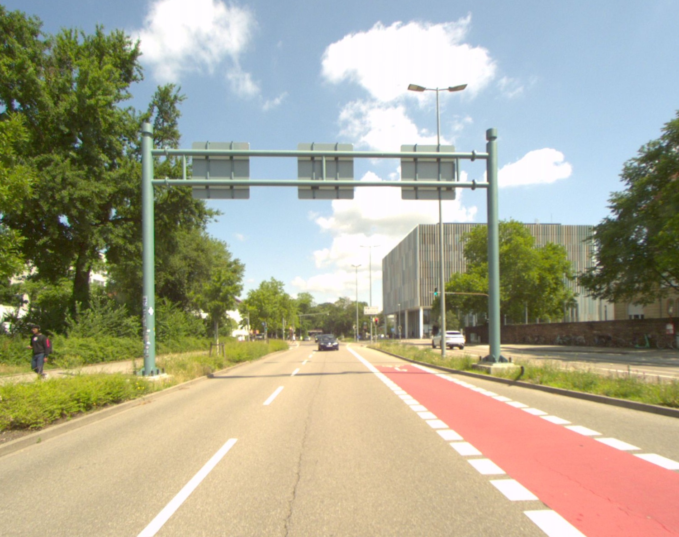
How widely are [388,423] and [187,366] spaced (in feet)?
29.4

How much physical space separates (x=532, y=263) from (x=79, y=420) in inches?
2030

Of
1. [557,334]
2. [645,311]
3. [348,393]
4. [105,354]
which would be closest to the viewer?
[348,393]

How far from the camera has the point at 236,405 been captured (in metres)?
9.29

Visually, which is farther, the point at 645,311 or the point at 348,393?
the point at 645,311

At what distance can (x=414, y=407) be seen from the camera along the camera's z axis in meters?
8.39

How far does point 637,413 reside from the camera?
6.87 metres

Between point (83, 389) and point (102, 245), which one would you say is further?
point (102, 245)

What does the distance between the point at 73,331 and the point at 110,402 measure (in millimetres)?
15769

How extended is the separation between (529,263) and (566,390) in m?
44.9

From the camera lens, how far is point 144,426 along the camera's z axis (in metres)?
7.24

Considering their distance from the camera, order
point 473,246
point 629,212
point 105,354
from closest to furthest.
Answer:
point 105,354 → point 629,212 → point 473,246

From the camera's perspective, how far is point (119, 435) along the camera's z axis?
21.8 feet

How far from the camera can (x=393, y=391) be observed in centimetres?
1075

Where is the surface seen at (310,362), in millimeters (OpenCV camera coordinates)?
(-1645, 5158, 21782)

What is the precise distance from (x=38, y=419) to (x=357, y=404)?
6017 mm

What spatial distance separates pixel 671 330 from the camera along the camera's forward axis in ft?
98.3

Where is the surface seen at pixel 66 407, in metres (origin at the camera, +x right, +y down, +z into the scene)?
(-5.05, 2.54, 7.05)

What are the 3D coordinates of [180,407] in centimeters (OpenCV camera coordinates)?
(-379, 327, 919)

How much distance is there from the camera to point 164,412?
8.55m

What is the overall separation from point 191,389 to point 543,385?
982cm

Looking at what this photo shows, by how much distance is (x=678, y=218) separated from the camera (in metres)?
24.2

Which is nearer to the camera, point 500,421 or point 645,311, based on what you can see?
point 500,421
